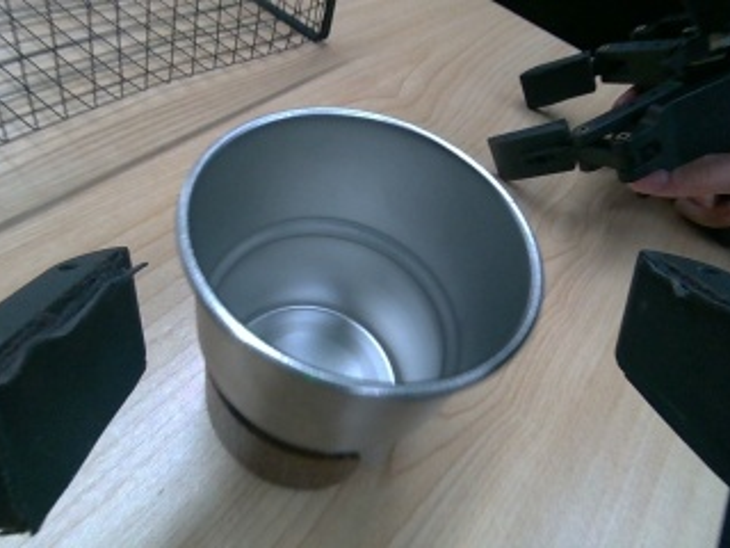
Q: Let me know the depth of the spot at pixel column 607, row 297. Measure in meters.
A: 0.234 m.
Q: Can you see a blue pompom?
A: No.
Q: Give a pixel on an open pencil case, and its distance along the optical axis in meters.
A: Not visible.
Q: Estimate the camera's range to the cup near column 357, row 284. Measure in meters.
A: 0.165 m.
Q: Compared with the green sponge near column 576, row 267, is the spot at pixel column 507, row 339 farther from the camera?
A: No green sponge visible.
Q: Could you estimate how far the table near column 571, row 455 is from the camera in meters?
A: 0.181 m.
